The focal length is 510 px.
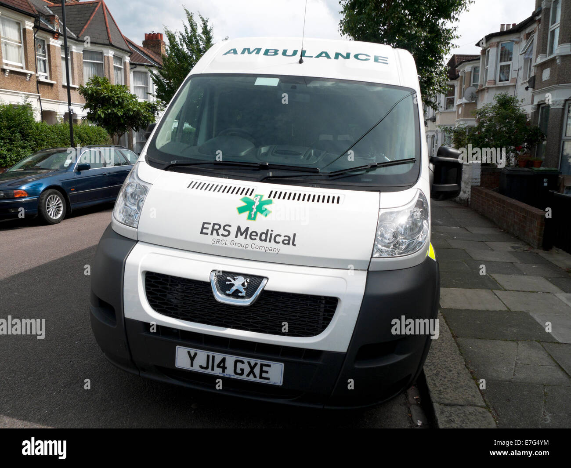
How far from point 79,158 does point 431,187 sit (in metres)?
9.34

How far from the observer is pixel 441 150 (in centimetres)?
435

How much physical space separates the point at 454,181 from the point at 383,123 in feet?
3.23

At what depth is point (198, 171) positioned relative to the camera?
128 inches

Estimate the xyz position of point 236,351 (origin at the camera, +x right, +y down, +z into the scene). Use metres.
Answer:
(-0.26, 0.62, 2.69)

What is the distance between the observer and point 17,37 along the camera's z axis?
23.3 meters

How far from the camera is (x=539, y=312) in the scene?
5.10 meters

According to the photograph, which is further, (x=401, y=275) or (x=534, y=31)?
(x=534, y=31)

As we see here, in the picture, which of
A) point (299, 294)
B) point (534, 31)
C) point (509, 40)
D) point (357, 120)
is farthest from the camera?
point (509, 40)

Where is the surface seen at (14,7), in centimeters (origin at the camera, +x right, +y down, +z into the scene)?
(-1193, -999, 2242)

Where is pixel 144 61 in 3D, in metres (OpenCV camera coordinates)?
(-10.19, -12.43, 36.72)

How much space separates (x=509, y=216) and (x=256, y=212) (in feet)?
26.6

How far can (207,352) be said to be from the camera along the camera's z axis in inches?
107

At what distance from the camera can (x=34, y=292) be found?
17.8ft

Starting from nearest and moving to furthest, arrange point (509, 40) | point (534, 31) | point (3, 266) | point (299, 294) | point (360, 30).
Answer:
point (299, 294) → point (3, 266) → point (360, 30) → point (534, 31) → point (509, 40)

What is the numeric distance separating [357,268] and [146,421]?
1.57 metres

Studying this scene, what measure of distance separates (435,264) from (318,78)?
1.73 meters

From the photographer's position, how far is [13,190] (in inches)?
380

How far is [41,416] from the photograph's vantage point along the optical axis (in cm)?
304

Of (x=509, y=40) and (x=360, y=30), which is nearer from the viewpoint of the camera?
(x=360, y=30)

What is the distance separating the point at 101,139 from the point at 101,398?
22.0 metres

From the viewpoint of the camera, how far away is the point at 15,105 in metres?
21.7
